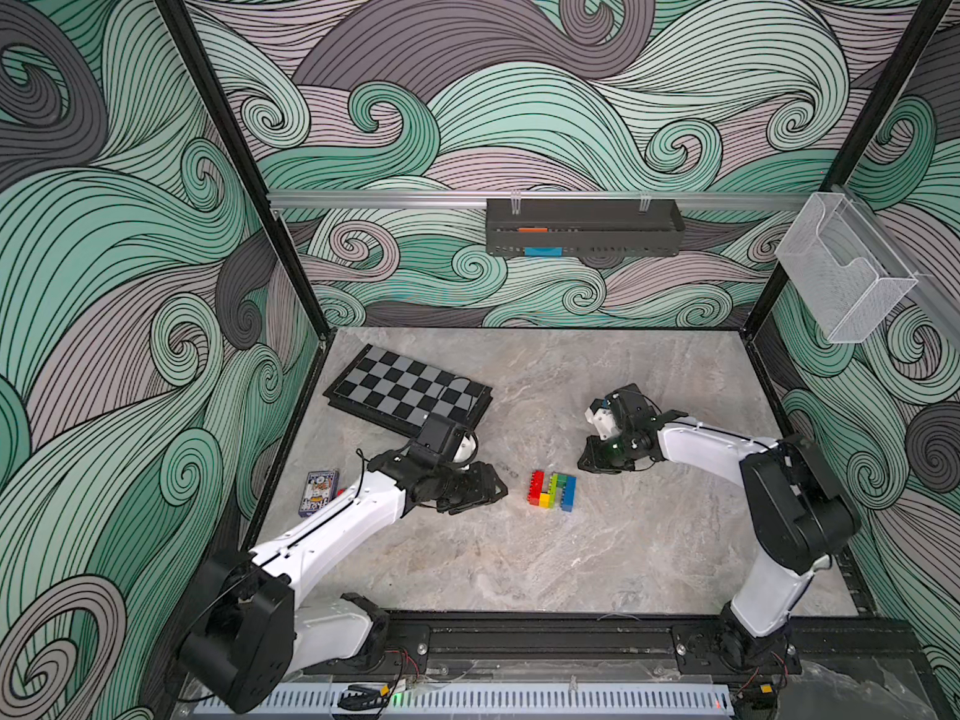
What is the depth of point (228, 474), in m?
0.878
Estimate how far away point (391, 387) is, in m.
1.066
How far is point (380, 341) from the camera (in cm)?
122.0
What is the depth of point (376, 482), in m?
0.577
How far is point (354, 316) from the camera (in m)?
1.251
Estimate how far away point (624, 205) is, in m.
0.964
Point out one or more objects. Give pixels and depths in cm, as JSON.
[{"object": "black grey chessboard", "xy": [390, 389], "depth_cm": 106.4}, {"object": "white slotted cable duct", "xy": [279, 698], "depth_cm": 70.8}, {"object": "black base rail", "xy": [430, 647], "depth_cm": 75.2}]
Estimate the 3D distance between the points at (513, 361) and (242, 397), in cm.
61.2
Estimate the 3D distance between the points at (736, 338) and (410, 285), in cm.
88.5
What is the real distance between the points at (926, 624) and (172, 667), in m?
1.241
